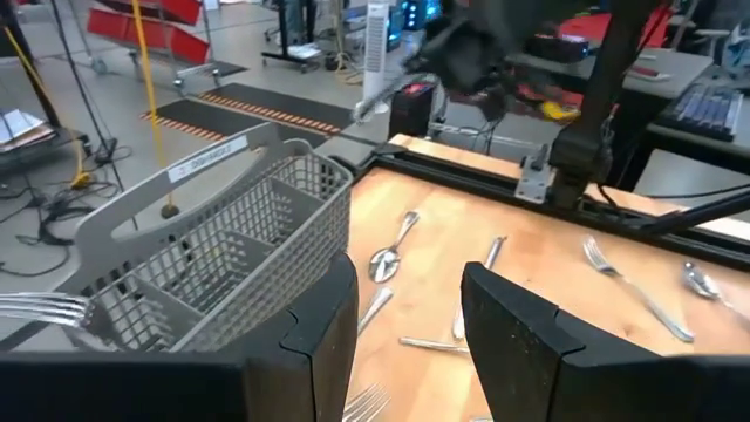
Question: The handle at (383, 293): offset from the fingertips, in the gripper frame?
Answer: 4 millimeters left, 214 millimeters down and 340 millimeters forward

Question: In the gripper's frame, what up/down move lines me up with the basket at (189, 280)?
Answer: 138 millimeters down

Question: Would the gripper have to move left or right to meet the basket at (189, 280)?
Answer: left

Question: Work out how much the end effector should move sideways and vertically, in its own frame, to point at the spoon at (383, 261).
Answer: 4 millimeters left and 195 millimeters down

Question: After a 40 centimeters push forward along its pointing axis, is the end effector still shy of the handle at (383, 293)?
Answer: no

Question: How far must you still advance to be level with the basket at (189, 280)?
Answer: 239 millimeters

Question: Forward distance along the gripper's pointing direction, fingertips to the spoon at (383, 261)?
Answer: 394 millimeters

